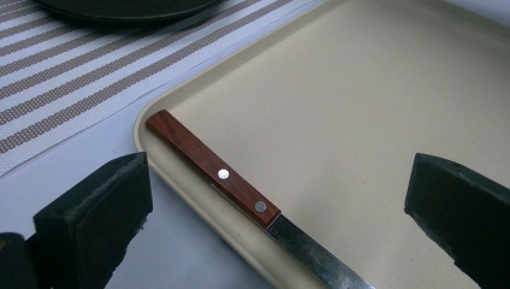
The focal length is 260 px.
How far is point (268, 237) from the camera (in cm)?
13.9
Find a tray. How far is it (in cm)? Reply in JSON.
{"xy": [372, 86], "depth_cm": 22.4}
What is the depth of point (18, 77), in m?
0.187
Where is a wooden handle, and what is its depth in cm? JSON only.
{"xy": [236, 189], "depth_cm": 14.4}
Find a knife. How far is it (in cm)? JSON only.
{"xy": [328, 267], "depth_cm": 13.0}
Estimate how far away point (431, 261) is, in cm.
14.1
